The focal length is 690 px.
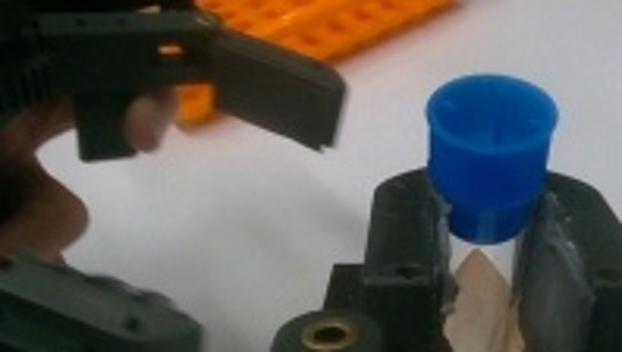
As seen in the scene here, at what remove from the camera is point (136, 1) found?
22.5 centimetres

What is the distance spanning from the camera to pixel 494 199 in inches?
3.09

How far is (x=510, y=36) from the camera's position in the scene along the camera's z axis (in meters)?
0.461

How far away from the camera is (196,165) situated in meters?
0.415

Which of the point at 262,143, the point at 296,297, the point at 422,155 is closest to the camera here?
the point at 296,297

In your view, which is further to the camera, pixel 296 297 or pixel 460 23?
pixel 460 23

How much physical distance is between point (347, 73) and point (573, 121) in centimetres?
15.7

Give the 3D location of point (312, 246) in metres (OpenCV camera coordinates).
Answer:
(0.002, 0.035, 0.340)

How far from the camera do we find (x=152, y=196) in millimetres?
398

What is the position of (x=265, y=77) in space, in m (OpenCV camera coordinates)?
(-0.012, -0.029, 0.204)

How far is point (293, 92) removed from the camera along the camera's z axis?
0.203 meters

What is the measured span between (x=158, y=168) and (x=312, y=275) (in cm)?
13.9

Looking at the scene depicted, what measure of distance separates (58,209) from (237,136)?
210mm

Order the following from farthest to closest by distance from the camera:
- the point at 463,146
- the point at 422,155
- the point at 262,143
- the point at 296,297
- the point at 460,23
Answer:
the point at 460,23
the point at 262,143
the point at 422,155
the point at 296,297
the point at 463,146

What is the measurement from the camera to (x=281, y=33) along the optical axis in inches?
17.02

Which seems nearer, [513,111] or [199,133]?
[513,111]

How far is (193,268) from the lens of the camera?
0.346 meters

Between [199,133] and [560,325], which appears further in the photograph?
[199,133]

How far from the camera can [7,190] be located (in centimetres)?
22.2

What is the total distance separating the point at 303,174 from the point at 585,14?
24.1 cm

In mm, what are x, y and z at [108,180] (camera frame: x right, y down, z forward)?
(-116, 3, 420)

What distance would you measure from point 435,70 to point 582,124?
110mm

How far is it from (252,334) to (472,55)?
0.249m
